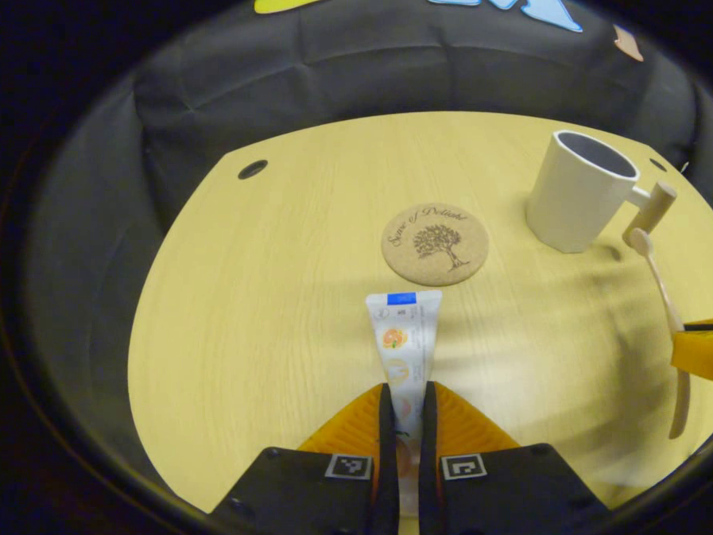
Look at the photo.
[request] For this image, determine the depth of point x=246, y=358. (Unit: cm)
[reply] 19.5cm.
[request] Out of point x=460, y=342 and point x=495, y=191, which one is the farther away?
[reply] Point x=495, y=191.
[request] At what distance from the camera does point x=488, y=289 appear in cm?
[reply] 17.9cm.
